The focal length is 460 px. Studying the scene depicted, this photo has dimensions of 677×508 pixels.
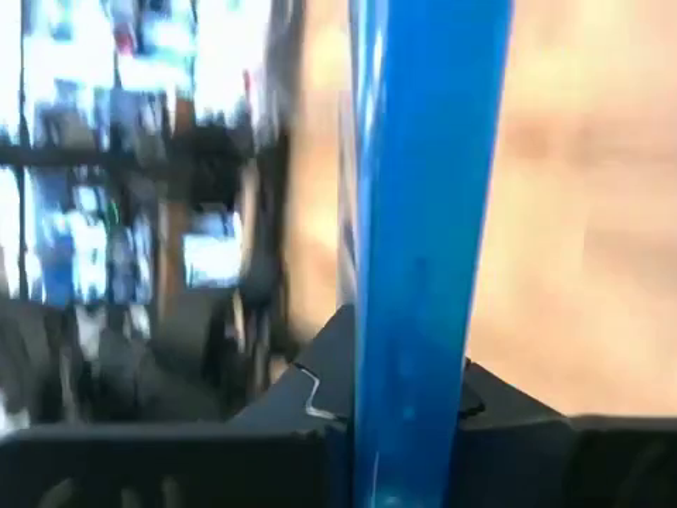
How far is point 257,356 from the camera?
325 millimetres

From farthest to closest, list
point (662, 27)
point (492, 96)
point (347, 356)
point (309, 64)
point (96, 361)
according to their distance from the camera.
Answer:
point (309, 64) → point (96, 361) → point (662, 27) → point (347, 356) → point (492, 96)

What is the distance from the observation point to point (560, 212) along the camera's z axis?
0.788ft

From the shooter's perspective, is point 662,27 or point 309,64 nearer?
point 662,27

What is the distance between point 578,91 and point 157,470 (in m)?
0.259

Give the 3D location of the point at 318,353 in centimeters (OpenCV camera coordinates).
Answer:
(-0.4, 1.7, 8.0)

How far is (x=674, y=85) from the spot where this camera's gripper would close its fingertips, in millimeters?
182

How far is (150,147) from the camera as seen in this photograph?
54.4cm

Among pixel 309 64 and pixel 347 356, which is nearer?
pixel 347 356

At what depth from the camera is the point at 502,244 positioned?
0.273 metres

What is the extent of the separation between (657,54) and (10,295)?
394 millimetres

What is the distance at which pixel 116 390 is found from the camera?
29.7 cm

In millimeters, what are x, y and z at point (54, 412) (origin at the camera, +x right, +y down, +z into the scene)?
(-181, 101, 288)

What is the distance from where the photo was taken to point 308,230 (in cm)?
50.3

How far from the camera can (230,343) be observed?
1.030ft

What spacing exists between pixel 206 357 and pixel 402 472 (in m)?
0.258

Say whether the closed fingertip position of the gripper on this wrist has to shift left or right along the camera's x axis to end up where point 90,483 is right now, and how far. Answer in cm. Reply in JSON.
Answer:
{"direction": "left", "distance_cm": 2.8}

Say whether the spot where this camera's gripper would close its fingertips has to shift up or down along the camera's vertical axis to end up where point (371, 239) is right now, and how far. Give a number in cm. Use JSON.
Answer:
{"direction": "up", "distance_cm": 2.1}

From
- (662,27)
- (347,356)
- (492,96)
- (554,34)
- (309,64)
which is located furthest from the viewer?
(309,64)

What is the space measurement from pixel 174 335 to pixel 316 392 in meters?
0.257

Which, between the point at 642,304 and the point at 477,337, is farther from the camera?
the point at 477,337

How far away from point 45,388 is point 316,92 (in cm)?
36.4

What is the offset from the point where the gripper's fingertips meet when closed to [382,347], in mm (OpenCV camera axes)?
(-4, -8, -54)

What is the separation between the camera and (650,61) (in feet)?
0.665

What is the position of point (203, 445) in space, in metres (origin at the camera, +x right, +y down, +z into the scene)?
(-0.010, 0.014, 0.034)

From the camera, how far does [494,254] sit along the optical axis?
278mm
